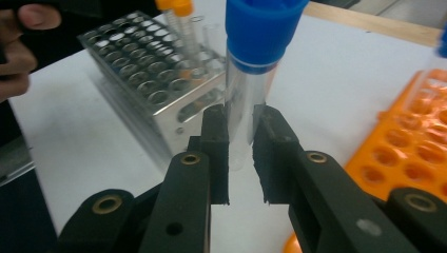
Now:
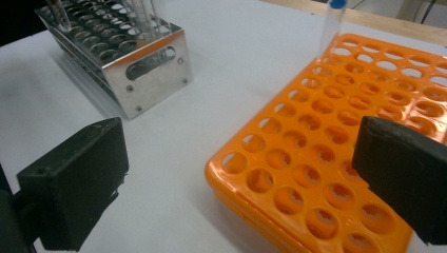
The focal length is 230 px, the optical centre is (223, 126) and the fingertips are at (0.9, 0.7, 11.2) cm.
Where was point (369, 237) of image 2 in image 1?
out of view
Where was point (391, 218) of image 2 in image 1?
out of view
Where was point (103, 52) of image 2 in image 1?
[153, 93]
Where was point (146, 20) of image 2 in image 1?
[195, 52]
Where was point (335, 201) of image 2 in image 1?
out of view
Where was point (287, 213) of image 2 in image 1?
out of view
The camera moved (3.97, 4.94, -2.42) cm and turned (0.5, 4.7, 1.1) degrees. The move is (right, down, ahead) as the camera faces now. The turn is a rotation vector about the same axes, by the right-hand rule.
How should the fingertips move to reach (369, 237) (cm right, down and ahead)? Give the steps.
Same point in image 1: out of view, so can't triangulate
Estimated depth: about 12.6 cm
Right of the camera: about 8.1 cm
Down from the camera: about 6.2 cm
Offset = (right, down, depth) - fingertips = (8.1, 6.2, 12.6) - (0.9, 0.7, 11.2) = (7.2, 5.5, 1.4) cm
Between the fingers? no
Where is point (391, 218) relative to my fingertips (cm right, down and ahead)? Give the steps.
Same point in image 1: out of view, so can't triangulate
Estimated depth: about 13.2 cm
Right of the camera: about 9.8 cm
Down from the camera: about 5.4 cm
Offset = (right, down, depth) - fingertips = (9.8, 5.4, 13.2) - (0.9, 0.7, 11.2) = (8.9, 4.7, 2.0) cm
Between the fingers? no
